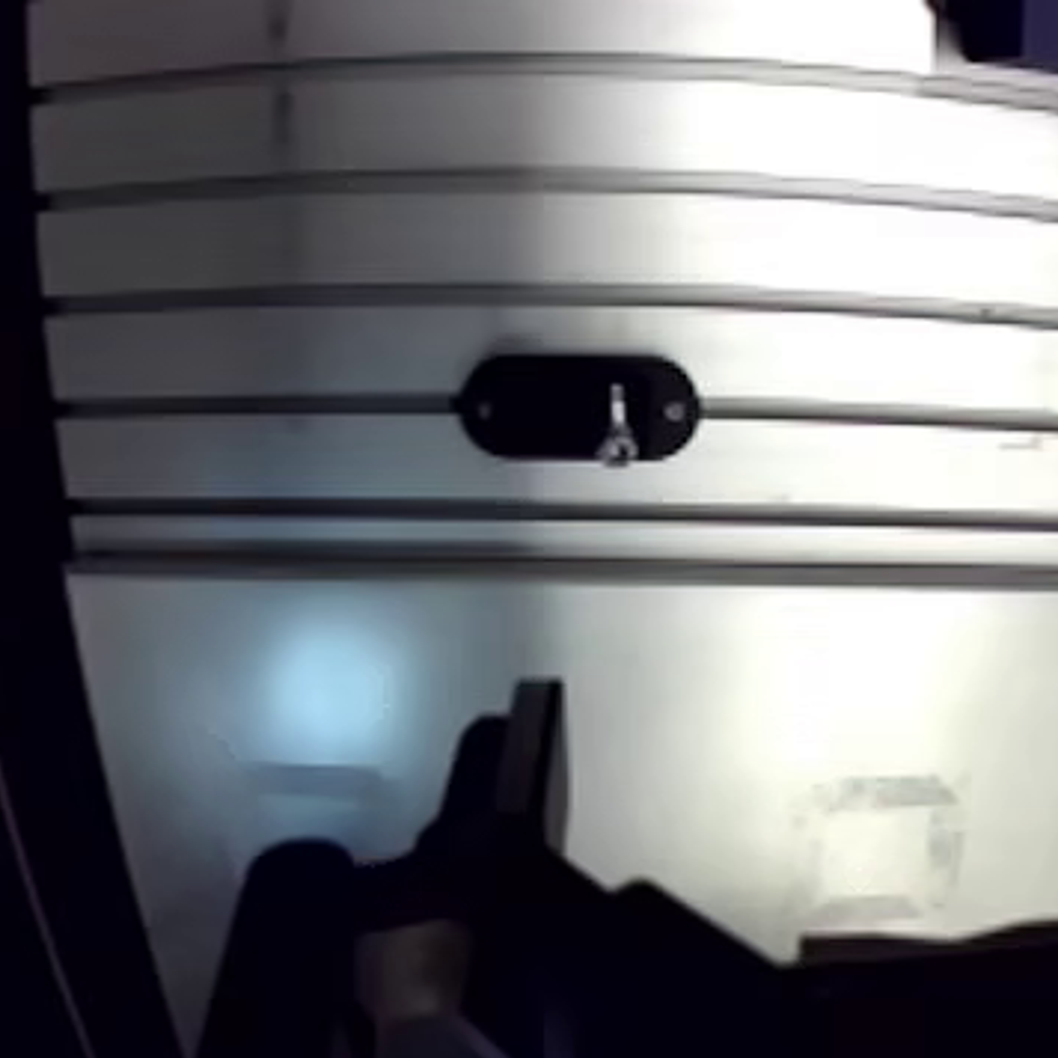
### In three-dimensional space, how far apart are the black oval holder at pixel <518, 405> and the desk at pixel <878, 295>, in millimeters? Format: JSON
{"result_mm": 166}

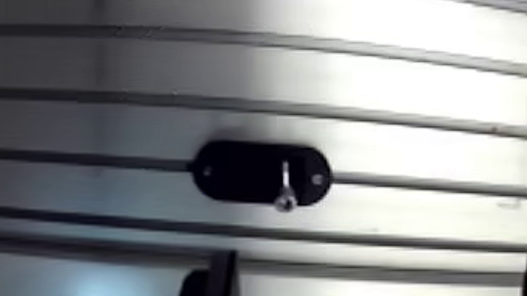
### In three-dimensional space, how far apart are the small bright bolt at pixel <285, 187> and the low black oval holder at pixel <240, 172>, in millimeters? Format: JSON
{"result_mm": 46}

